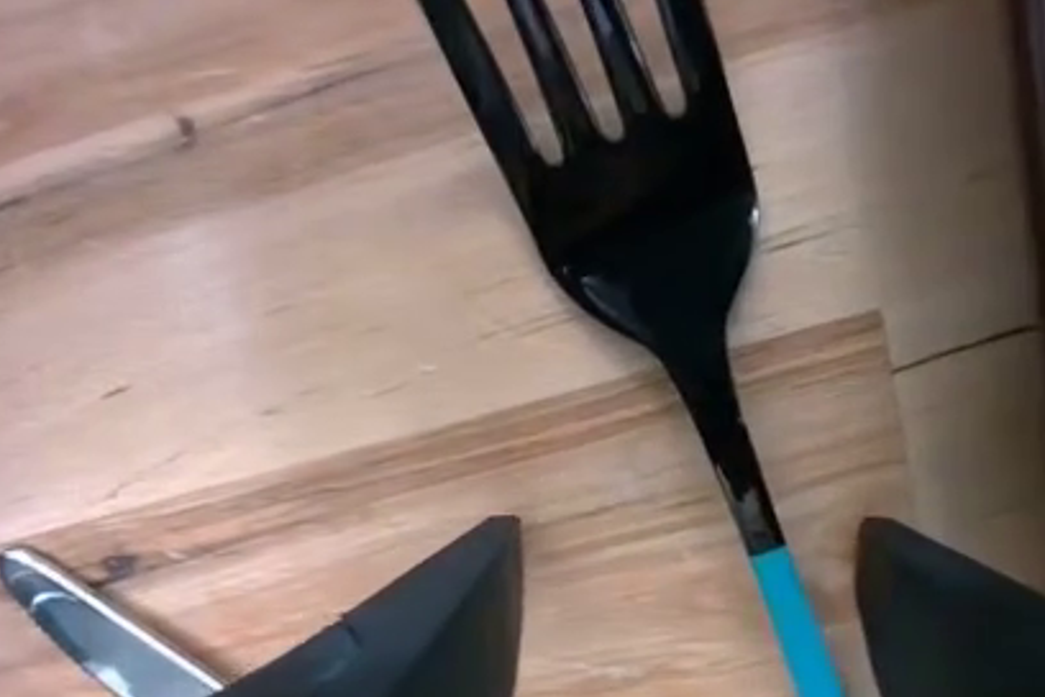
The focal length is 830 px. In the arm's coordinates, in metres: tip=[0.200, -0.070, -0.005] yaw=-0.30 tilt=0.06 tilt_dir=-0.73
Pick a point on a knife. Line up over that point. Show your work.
Knife: pixel (93, 629)
Where the gripper would land: (700, 552)
Offset right in the picture ≈ -0.085 m
Offset up in the picture ≈ -0.013 m
Picture right, in the arm's axes = (cos(yaw), sin(yaw)) = (cos(-0.30), sin(-0.30)) = (0.955, -0.296)
Picture up, in the arm's axes = (-sin(yaw), cos(yaw)) = (0.296, 0.955)
Move = offset right × picture right + offset up × picture up = -0.085 × (0.955, -0.296) + (-0.013) × (0.296, 0.955) = (-0.085, 0.013) m
New position = tip + move = (0.200, -0.070) + (-0.085, 0.013) = (0.115, -0.057) m
Distance to move = √((-0.085)² + 0.013²) = 0.086 m
Lined up to begin with (within 0.02 m)? 0.086 ≥ 0.02, so no
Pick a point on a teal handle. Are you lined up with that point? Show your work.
Teal handle: pixel (810, 672)
Where the gripper would land: (700, 552)
Offset right in the picture ≈ 0.016 m
Offset up in the picture ≈ -0.017 m
Picture right, in the arm's axes = (cos(yaw), sin(yaw)) = (cos(-0.30), sin(-0.30)) = (0.955, -0.296)
Picture up, in the arm's axes = (-sin(yaw), cos(yaw)) = (0.296, 0.955)
Move = offset right × picture right + offset up × picture up = 0.016 × (0.955, -0.296) + (-0.017) × (0.296, 0.955) = (0.010, -0.021) m
New position = tip + move = (0.200, -0.070) + (0.010, -0.021) = (0.210, -0.091) m
Distance to move = √(0.010² + (-0.021)²) = 0.023 m
Lined up (within 0.02 m)? 0.023 ≥ 0.02, so no
